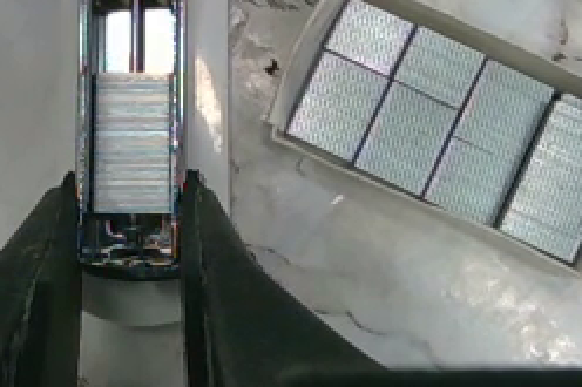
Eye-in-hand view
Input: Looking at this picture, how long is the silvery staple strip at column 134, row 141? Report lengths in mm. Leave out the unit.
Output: 21
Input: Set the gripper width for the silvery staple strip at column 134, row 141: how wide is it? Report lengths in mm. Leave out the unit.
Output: 12
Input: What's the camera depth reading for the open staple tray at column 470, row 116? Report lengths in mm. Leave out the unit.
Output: 154
